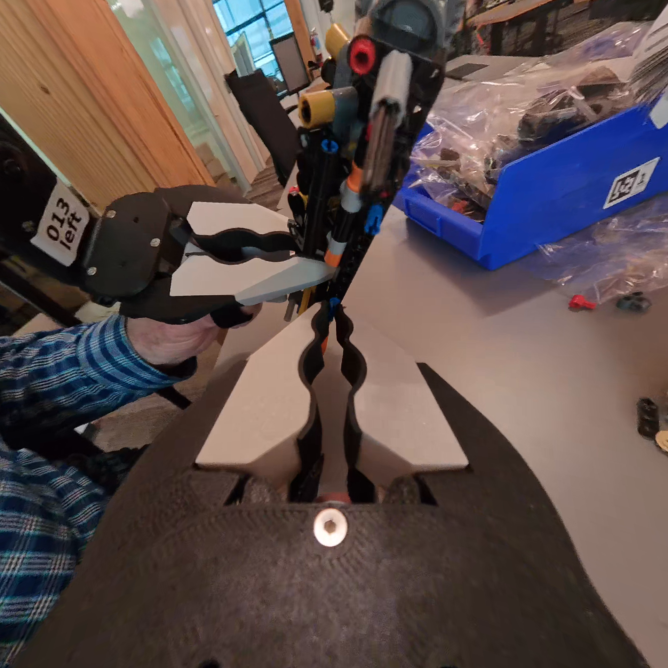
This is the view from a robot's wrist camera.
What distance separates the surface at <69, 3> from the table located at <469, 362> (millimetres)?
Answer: About 701 millimetres.
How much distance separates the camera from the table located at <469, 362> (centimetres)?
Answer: About 22.1 centimetres.
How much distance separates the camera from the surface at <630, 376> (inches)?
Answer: About 7.0 inches.
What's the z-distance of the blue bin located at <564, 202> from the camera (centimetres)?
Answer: About 24.2 centimetres.
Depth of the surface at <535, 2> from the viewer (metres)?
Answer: About 2.626 metres.
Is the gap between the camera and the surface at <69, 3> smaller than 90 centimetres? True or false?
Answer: True.
